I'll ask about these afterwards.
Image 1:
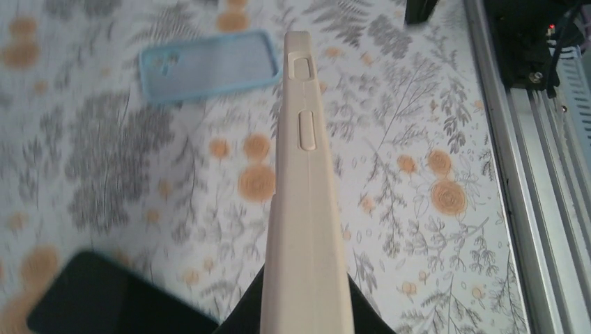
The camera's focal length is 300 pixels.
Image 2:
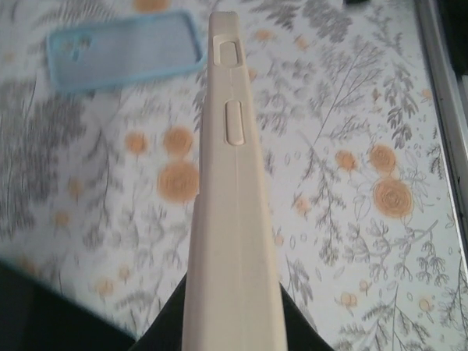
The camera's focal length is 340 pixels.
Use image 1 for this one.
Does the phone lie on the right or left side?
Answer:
left
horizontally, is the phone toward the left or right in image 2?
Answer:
left
